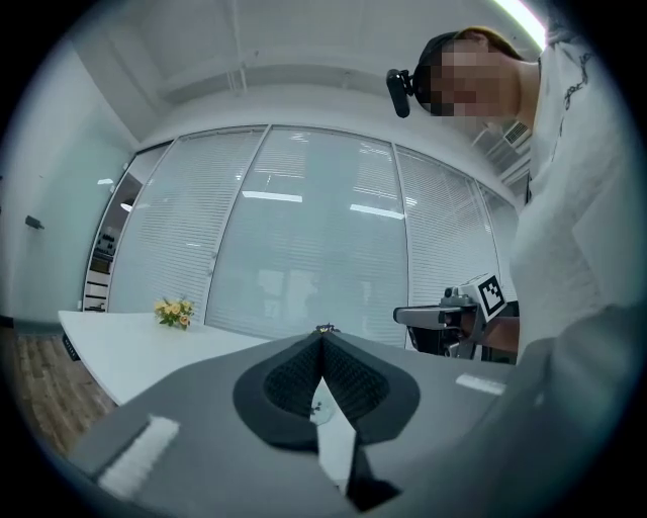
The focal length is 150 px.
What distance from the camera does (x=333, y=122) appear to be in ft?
3.503

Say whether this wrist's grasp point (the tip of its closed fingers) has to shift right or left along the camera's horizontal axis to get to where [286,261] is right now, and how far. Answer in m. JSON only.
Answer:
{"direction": "left", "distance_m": 0.200}

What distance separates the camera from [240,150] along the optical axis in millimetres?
948

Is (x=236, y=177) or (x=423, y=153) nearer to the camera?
(x=236, y=177)

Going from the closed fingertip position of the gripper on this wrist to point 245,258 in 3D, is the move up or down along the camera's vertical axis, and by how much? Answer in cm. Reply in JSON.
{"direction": "up", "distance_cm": 5.0}

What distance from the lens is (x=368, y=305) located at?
0.744m

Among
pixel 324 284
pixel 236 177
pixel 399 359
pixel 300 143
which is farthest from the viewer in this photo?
pixel 300 143

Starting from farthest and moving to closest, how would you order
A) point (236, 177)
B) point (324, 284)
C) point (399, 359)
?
point (236, 177) → point (324, 284) → point (399, 359)

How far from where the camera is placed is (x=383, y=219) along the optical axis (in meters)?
0.871

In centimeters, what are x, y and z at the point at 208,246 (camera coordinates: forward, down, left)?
(74.2, -6.5, 64.9)

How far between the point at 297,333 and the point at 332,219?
632 millimetres

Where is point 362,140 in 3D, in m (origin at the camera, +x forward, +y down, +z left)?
(1.055, -0.971, -0.318)

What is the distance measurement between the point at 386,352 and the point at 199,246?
101.0 cm

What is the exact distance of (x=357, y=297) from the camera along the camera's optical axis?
75.0 centimetres

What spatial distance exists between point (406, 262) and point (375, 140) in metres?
1.052

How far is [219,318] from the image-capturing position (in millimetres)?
668

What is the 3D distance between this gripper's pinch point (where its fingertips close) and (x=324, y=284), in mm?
652

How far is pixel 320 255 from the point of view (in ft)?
2.598

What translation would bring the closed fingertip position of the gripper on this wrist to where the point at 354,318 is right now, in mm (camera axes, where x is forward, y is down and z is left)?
(615, 248, -144)

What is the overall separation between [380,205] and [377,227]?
156mm

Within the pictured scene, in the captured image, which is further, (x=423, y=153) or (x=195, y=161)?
(x=423, y=153)

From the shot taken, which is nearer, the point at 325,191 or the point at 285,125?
the point at 325,191

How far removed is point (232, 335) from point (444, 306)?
80.1cm

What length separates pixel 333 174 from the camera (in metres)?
0.928

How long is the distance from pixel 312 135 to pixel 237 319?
1.385 m

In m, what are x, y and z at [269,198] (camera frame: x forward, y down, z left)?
(0.854, -0.355, 0.326)

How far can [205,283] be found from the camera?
27.10 inches
